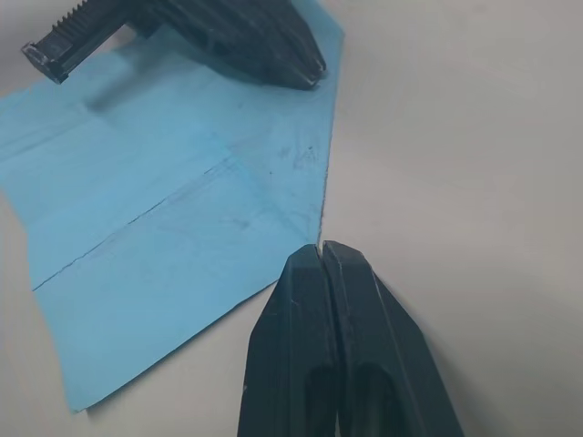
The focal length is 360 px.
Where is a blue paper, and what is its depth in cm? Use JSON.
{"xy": [162, 179], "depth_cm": 12.3}
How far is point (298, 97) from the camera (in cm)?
13.0
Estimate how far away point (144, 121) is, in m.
0.140
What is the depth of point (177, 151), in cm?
12.9
